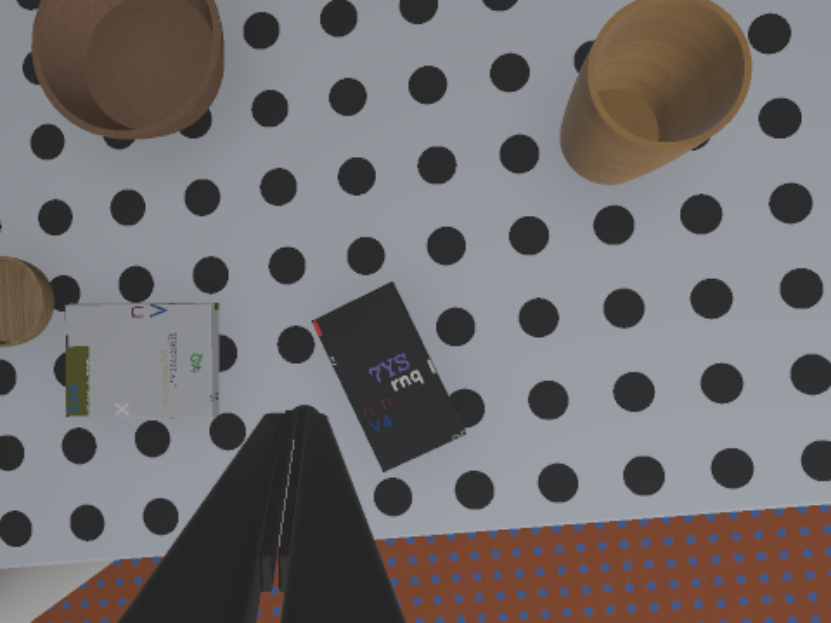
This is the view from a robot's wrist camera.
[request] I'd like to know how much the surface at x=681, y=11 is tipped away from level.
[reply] about 90 deg
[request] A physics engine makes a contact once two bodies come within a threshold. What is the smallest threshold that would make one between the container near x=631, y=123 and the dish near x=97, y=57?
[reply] about 195 millimeters
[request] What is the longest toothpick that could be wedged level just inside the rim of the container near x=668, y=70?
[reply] about 63 millimeters
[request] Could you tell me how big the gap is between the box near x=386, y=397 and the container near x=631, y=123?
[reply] about 123 millimeters
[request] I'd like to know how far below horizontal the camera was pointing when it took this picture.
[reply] about 88 deg
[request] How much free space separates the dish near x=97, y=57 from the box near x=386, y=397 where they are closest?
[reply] about 138 millimeters
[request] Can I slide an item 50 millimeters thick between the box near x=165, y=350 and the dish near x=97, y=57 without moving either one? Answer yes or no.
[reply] yes
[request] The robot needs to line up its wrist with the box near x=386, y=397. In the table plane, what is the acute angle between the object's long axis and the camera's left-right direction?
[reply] about 64 deg
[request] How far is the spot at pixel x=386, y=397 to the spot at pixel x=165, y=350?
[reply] about 138 millimeters
